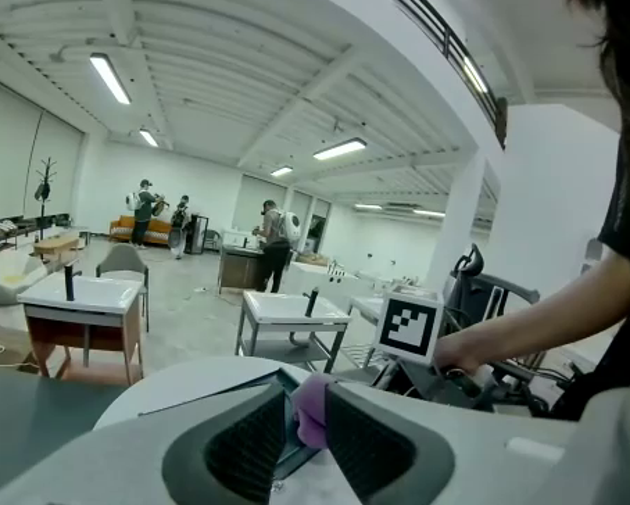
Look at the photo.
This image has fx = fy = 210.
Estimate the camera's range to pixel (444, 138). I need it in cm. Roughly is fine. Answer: 232
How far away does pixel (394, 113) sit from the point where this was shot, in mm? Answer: 2204
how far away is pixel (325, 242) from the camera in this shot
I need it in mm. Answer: 5352
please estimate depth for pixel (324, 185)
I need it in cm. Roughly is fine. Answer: 523
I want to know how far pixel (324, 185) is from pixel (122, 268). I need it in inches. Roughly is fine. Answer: 180
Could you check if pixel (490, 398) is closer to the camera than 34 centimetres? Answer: yes
